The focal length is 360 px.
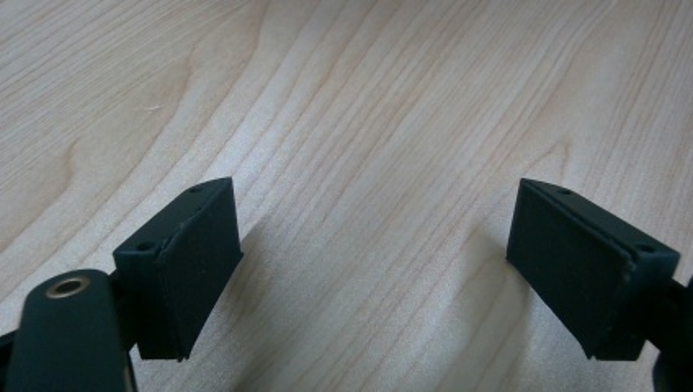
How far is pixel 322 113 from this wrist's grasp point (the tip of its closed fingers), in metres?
0.043

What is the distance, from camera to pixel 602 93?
0.130 m

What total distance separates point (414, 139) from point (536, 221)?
0.051 m

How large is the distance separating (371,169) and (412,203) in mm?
17

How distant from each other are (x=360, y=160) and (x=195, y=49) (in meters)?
0.082

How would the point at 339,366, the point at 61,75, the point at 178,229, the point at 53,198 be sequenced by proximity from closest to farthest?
the point at 178,229 < the point at 339,366 < the point at 53,198 < the point at 61,75

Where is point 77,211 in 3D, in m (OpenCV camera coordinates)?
(-0.083, 0.005, 0.109)

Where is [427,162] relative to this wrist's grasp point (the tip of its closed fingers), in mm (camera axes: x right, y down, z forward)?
(17, -19, 4)

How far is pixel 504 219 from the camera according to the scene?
4.24 inches

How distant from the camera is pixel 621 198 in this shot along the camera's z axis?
0.111 metres

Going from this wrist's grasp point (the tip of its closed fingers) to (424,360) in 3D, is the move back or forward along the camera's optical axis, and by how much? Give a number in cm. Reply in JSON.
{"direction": "back", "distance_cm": 2.3}

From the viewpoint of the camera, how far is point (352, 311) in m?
0.096

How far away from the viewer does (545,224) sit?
0.258 feet

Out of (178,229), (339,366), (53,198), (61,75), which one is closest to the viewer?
(178,229)

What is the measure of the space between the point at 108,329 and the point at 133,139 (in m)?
0.090

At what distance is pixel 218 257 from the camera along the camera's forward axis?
3.27 inches

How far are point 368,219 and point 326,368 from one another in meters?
0.043

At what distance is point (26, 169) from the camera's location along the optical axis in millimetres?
115

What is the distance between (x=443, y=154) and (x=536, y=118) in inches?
1.51

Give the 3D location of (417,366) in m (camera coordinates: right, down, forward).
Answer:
(0.018, 0.043, 0.090)

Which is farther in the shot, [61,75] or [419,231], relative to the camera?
[61,75]

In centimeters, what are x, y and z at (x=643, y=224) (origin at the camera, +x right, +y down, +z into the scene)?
(9.0, 0.9, 10.7)

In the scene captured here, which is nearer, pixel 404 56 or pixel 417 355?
pixel 417 355

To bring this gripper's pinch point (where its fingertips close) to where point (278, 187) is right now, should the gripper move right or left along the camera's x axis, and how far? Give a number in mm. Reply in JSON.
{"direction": "left", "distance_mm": 31}

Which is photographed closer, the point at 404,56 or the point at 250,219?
the point at 250,219

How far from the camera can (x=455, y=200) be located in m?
0.111

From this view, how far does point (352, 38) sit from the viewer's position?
5.60 inches
